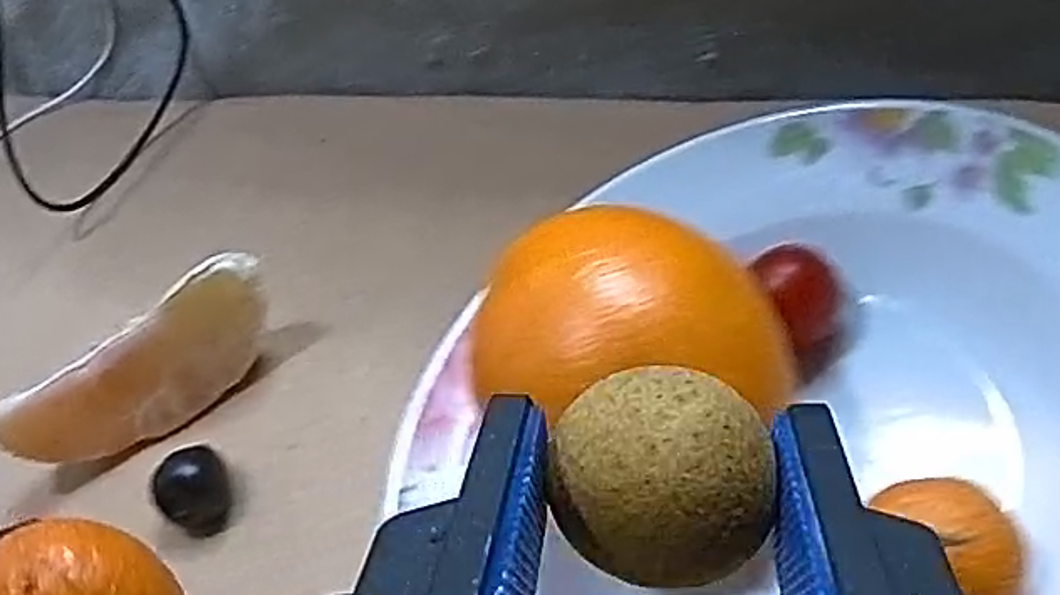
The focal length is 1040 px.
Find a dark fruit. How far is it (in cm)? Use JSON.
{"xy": [820, 295], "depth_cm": 22.9}
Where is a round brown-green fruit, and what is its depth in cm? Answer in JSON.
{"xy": [661, 476], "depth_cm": 10.4}
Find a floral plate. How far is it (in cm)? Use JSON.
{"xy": [1035, 341], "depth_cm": 20.7}
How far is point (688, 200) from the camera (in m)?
0.26
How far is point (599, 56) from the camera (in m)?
0.33
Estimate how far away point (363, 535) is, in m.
0.24
